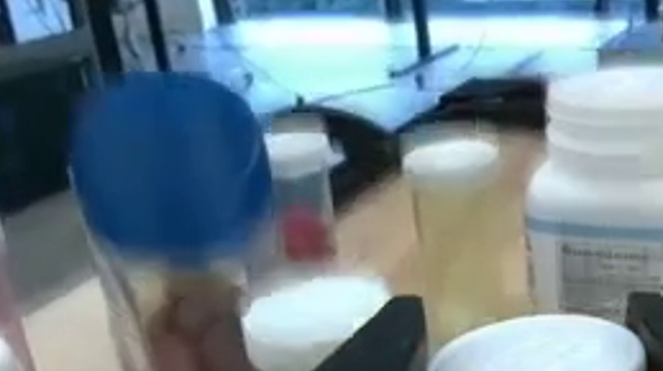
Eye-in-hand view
between pixel (369, 159) and the white labelled bottle near (636, 198) which is further from camera -> pixel (369, 159)
Let me know the depth of the blue bottle near (170, 172). Measure in mm. Roughly is fine. Number only. -> 167
Is pixel (441, 16) more in the foreground than pixel (403, 323)? Reply YES or NO. -> NO
From where this photo was taken, how far away is pixel (216, 165)? Measure in mm. Roughly is fine. Number only. -> 170
Measured from the camera, is pixel (26, 216) farther than pixel (400, 11)? Reply YES or NO. -> NO
what depth is pixel (206, 211) at
Measure in mm. Roughly is fine. Number only. -> 168
